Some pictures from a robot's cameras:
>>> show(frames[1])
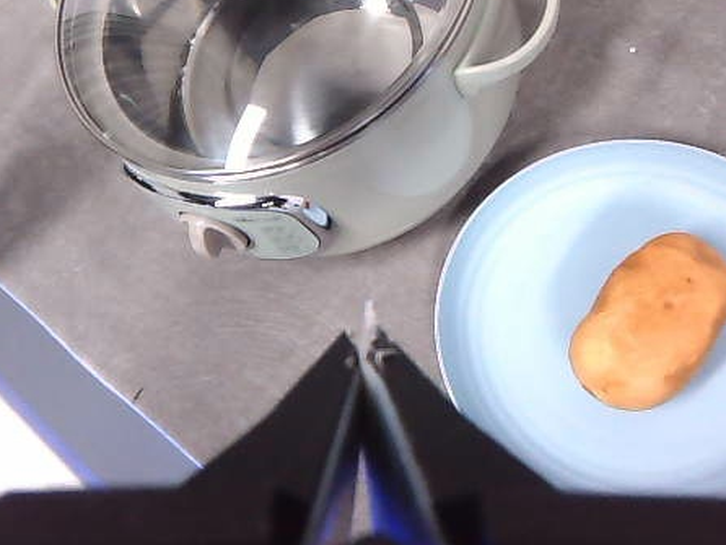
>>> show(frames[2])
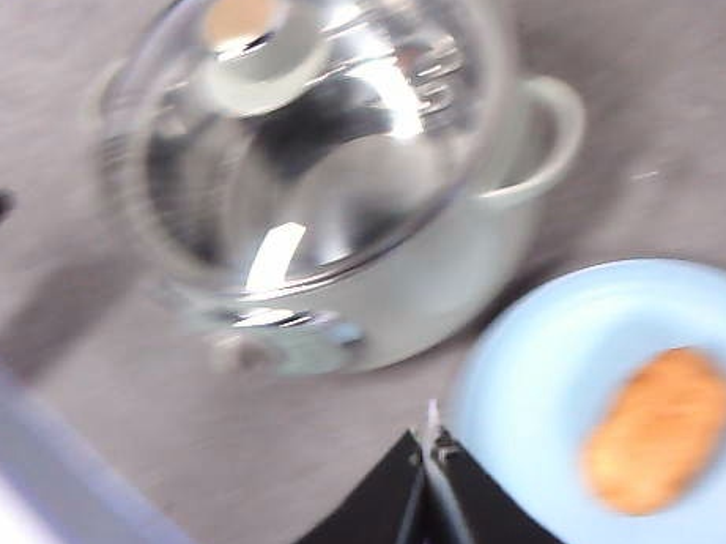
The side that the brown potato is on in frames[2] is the right.
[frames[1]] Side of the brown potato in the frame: right.
